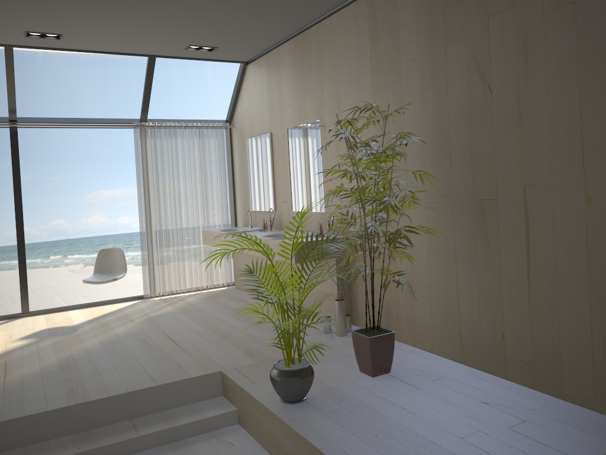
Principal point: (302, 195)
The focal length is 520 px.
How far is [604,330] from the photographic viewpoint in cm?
261

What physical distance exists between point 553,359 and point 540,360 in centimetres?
8

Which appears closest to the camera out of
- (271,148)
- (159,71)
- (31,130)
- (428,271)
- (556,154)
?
(556,154)

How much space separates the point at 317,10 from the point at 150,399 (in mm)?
3342

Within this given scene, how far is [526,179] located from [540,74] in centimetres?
57

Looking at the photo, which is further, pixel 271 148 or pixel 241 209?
pixel 241 209

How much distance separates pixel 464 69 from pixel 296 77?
7.35 feet

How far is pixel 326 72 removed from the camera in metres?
4.73

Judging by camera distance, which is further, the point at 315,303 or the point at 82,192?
the point at 82,192

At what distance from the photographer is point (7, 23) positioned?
14.6 feet

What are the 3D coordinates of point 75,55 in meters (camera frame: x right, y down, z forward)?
(-6.68, -4.11, 15.38)

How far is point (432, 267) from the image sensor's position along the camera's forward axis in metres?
3.67

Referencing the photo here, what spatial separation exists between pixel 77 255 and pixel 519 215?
14722 mm

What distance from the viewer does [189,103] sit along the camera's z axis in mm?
16385

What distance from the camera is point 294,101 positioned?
529 cm

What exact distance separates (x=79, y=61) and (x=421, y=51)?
560 inches

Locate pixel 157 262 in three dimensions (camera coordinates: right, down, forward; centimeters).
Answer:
(-173, 79, 624)

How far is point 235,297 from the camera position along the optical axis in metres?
6.05

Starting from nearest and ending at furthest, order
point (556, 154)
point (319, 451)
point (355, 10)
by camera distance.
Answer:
1. point (319, 451)
2. point (556, 154)
3. point (355, 10)

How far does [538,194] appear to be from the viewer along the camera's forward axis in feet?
9.49

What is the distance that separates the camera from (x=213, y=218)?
658 centimetres

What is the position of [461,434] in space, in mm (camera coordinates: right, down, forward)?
(760, 1144, 2515)

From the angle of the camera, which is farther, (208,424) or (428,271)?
(428,271)
